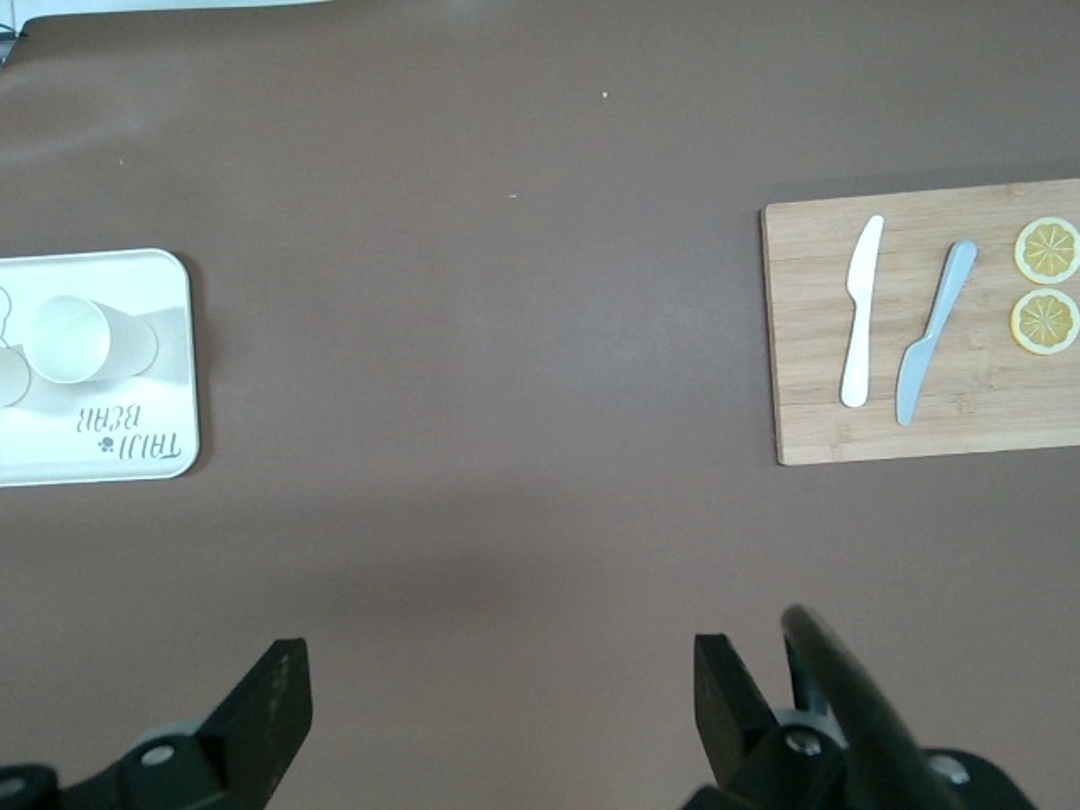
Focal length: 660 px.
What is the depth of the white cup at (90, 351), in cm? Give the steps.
Real span ≈ 6.8 cm
Edges: (90, 301), (90, 380)
Span in pixels = 380 - 301 = 79 px
Distance from the camera = focal length * real span / span in pixels = 660 * 6.8 / 79 = 56.8 cm
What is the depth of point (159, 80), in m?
0.62
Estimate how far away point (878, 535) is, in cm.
60.9
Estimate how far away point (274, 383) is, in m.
0.63
